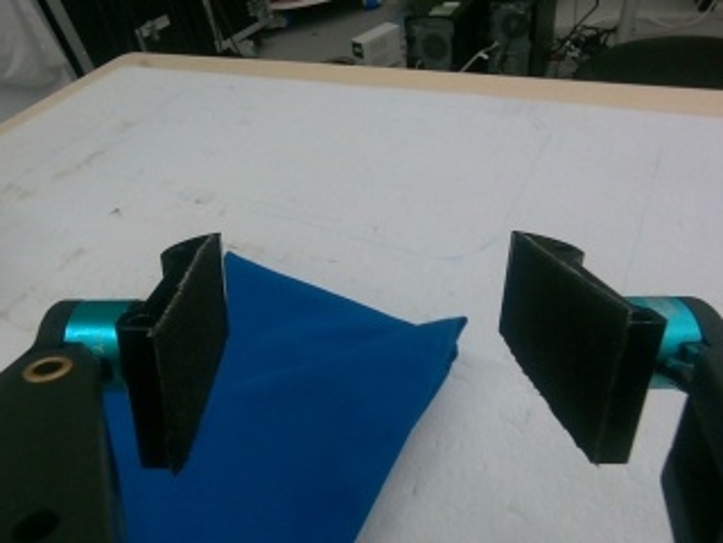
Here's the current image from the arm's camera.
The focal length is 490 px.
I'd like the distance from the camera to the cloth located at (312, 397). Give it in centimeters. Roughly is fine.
The camera is 24 cm from the cloth located at (312, 397).
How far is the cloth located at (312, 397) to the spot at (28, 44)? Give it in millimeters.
Just about 1922 mm.
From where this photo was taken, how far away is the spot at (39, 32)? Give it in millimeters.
1581 mm.
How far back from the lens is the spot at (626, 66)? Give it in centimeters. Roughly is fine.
The depth is 91 cm.
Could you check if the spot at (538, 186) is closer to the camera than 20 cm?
Nope.
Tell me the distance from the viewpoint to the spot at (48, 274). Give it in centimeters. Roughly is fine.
35 cm or so.
